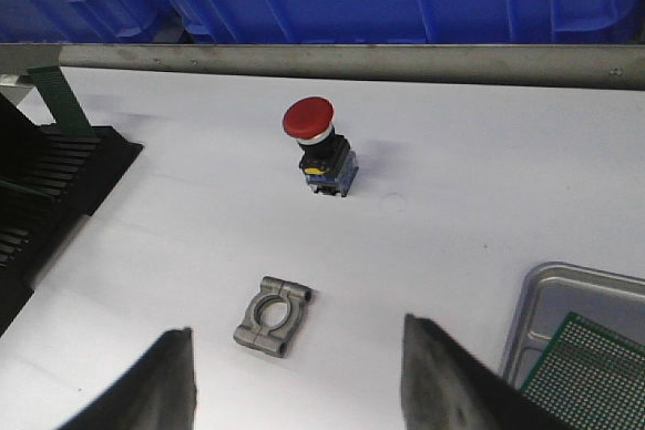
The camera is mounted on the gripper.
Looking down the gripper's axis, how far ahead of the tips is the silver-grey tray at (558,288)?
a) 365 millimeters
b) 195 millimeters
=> b)
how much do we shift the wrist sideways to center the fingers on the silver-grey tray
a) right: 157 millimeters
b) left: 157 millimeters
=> a)
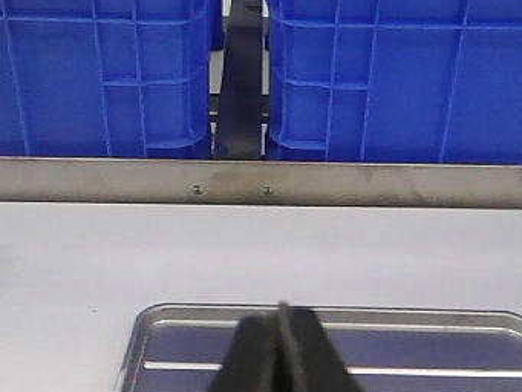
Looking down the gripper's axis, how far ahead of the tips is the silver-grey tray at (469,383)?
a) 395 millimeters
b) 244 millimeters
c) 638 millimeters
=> b)
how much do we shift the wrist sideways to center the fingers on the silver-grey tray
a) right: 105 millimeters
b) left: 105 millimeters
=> a)
